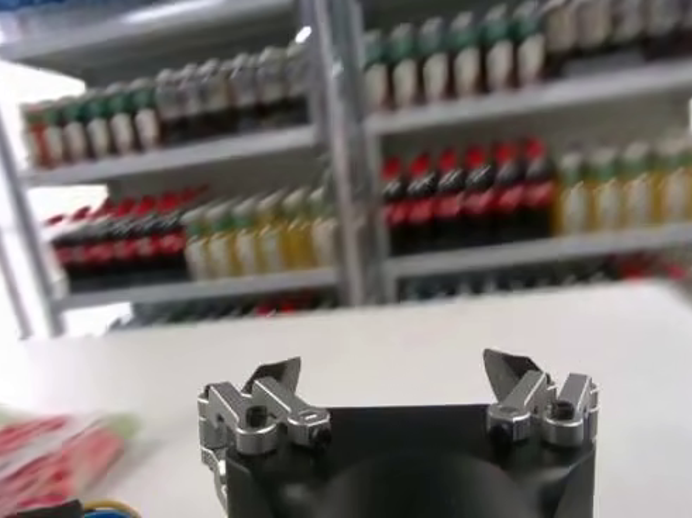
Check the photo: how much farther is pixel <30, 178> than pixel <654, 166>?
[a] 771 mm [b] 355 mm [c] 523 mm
[b] 355 mm
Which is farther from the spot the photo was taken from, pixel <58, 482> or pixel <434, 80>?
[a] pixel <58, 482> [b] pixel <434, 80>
[b] pixel <434, 80>
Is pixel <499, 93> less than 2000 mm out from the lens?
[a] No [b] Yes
[b] Yes
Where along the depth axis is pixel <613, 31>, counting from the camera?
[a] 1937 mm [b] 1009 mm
[b] 1009 mm
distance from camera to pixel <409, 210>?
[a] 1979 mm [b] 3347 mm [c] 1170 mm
[c] 1170 mm
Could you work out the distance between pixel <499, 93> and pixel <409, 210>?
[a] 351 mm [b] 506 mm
[a] 351 mm
